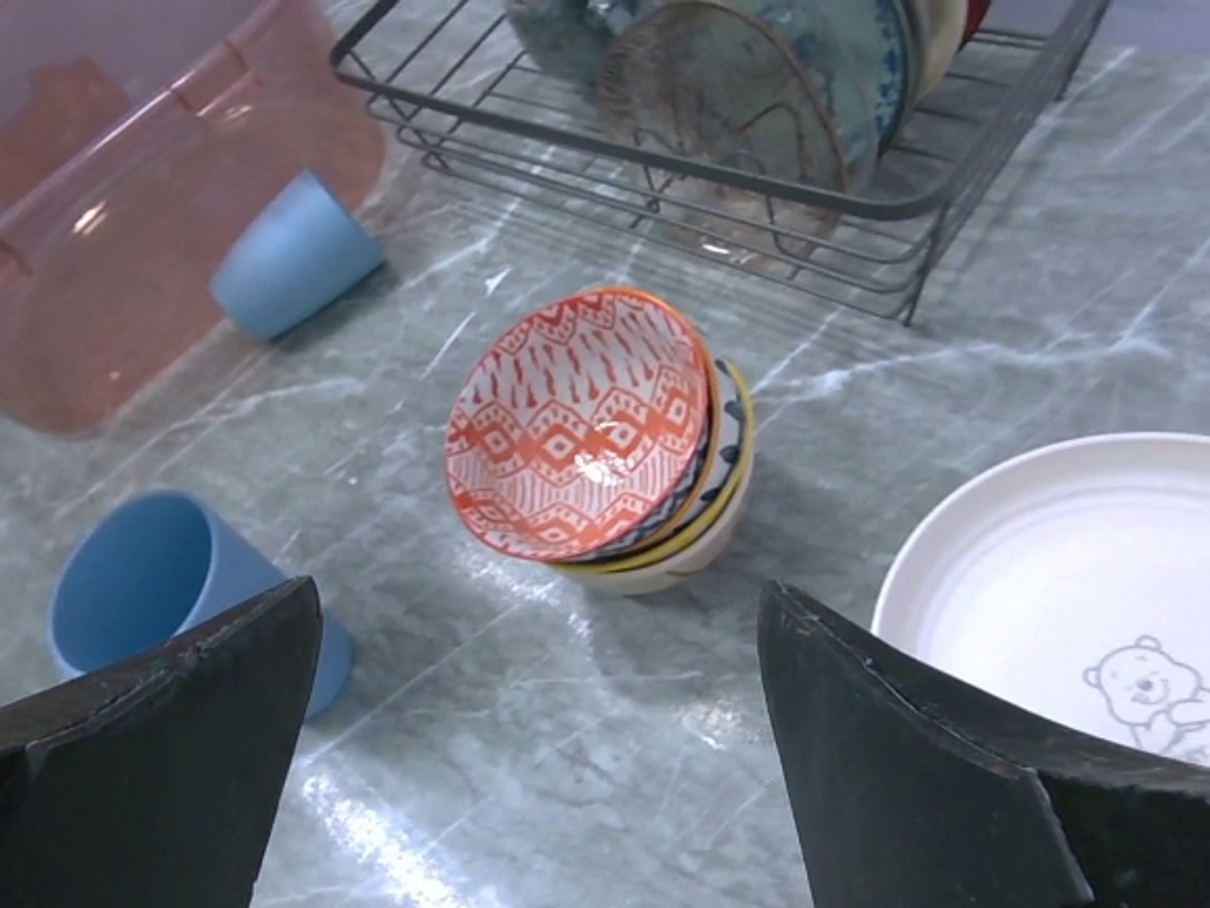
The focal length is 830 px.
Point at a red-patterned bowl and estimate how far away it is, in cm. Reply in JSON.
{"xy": [577, 420], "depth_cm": 38.0}
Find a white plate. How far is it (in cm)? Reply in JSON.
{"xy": [1057, 586], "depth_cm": 32.4}
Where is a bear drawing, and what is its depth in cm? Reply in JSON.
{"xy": [1156, 693], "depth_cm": 29.7}
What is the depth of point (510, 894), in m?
0.363
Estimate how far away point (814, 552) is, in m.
0.391
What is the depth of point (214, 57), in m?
0.477
